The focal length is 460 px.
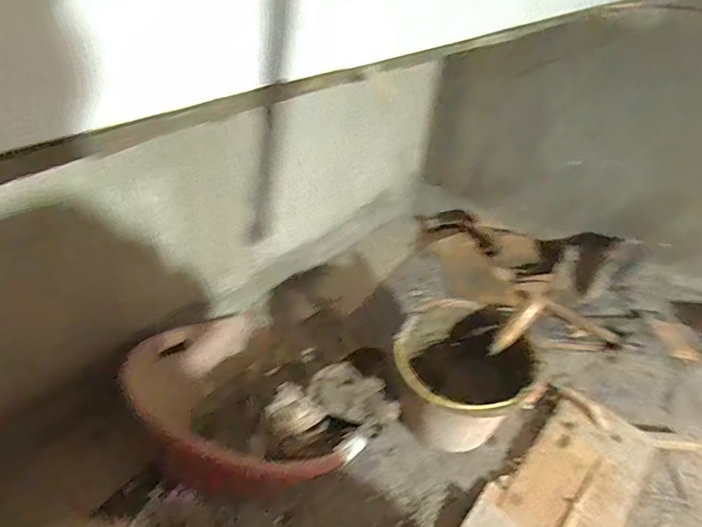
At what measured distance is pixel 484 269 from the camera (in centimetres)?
134.4

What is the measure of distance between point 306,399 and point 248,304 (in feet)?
1.189

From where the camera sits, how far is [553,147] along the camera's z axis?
4.402 feet

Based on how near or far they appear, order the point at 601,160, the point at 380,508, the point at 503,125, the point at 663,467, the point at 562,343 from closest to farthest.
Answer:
the point at 380,508
the point at 663,467
the point at 562,343
the point at 601,160
the point at 503,125

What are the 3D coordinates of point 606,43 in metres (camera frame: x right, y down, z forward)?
(0.513, -0.441, 0.932)

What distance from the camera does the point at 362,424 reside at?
0.828 m

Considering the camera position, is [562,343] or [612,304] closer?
[562,343]

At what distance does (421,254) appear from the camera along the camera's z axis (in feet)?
4.604

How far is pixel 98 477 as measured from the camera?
94.6 cm

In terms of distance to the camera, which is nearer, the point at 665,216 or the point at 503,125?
the point at 665,216

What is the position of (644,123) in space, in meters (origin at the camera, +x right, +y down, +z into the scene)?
(0.661, -0.315, 1.049)

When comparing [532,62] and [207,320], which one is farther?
[532,62]

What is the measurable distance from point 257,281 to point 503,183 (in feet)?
3.025

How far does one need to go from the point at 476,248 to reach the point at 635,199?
0.441 m

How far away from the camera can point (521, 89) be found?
1262 mm

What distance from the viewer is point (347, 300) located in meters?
1.250

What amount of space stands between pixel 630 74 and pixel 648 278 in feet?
2.110

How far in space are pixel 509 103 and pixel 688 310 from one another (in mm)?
774

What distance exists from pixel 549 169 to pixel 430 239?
412 millimetres

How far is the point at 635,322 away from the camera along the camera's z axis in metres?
1.204

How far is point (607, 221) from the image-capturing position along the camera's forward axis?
1410 mm

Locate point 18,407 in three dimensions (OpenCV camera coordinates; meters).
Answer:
(-0.601, 0.261, 0.838)

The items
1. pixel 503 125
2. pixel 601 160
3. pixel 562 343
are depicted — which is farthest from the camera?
pixel 503 125
